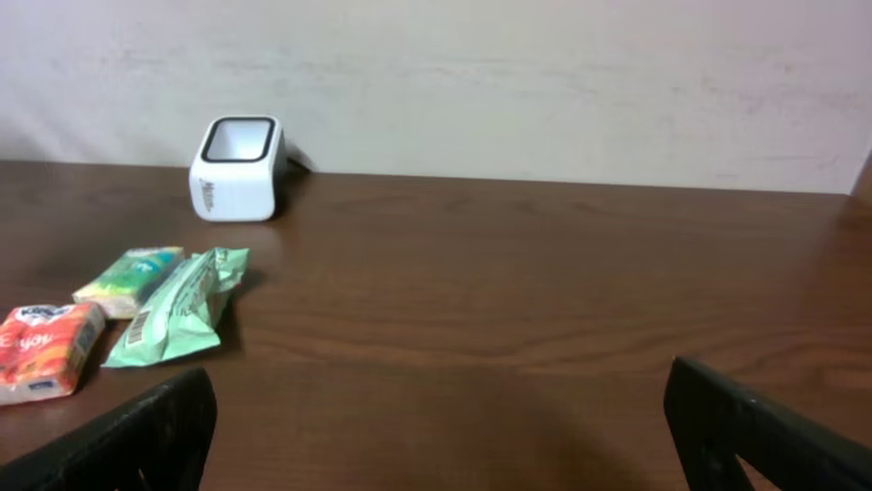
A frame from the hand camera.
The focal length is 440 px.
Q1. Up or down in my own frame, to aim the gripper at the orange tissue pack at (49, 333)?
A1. down

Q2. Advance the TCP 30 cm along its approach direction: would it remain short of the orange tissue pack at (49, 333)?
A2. No

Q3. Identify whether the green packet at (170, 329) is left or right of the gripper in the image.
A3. left

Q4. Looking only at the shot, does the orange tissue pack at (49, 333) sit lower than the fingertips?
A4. No

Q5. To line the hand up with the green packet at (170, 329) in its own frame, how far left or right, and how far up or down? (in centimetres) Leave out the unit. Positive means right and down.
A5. -17.8, 10.5

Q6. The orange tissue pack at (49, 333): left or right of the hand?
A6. left

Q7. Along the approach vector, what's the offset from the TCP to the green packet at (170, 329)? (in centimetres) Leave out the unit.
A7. 17.4

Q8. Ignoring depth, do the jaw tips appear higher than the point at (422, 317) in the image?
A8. No

